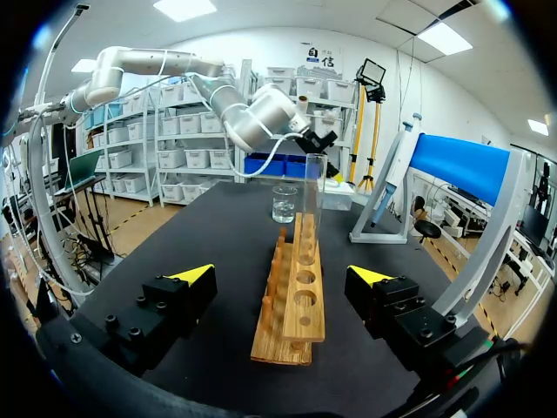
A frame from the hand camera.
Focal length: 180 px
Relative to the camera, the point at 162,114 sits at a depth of 81 inches.
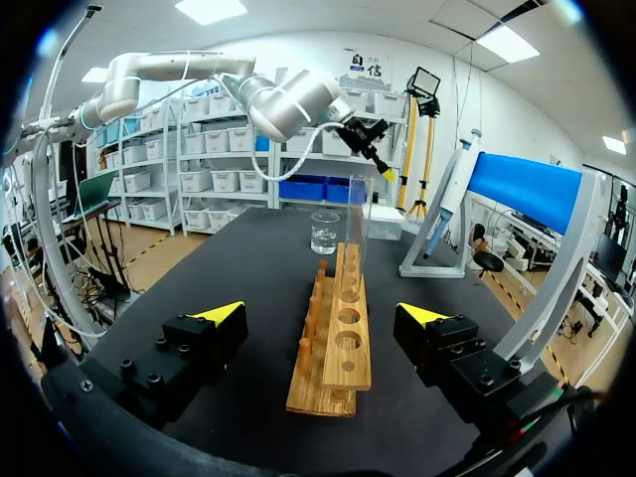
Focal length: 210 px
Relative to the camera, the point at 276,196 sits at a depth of 76 inches.
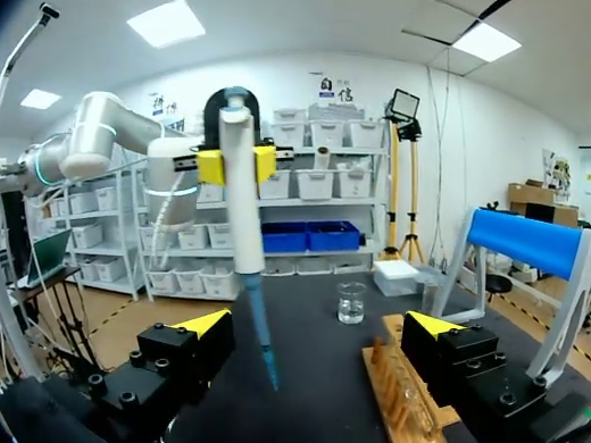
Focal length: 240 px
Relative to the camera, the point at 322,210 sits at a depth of 97 inches.
